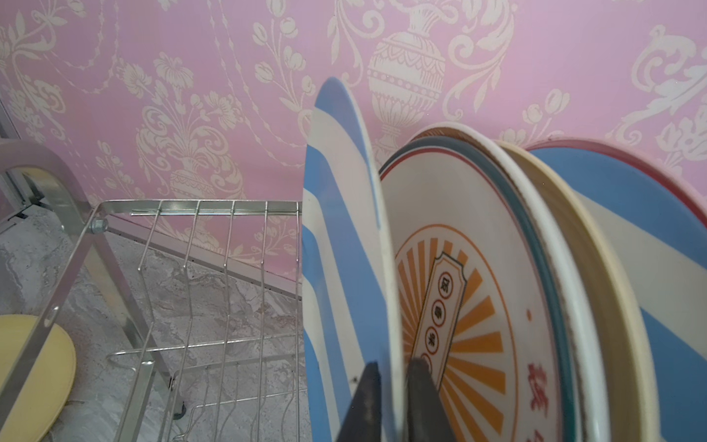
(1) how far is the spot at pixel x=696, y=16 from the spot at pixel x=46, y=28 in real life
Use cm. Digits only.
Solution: 69.6
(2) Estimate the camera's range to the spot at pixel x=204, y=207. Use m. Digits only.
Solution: 0.260
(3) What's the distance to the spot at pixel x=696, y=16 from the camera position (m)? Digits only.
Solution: 0.220
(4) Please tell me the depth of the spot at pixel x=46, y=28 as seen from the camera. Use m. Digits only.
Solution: 0.444
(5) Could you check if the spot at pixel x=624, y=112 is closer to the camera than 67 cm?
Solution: Yep
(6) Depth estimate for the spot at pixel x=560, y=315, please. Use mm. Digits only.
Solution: 88
